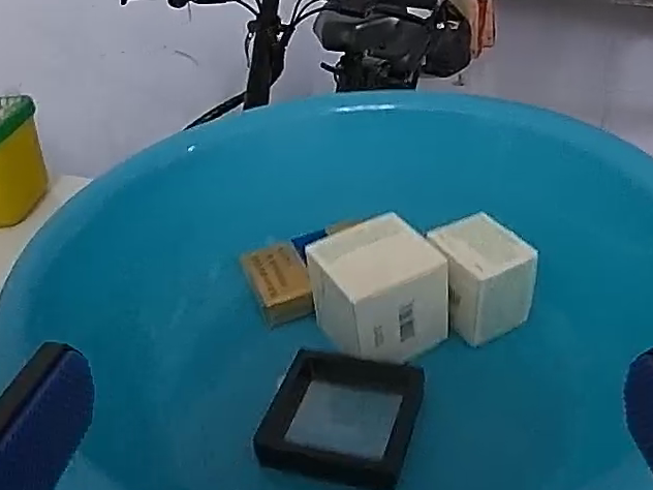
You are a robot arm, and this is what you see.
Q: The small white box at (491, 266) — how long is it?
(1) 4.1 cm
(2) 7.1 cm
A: (2) 7.1 cm
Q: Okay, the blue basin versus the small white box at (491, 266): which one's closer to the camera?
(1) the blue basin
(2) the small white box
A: (1) the blue basin
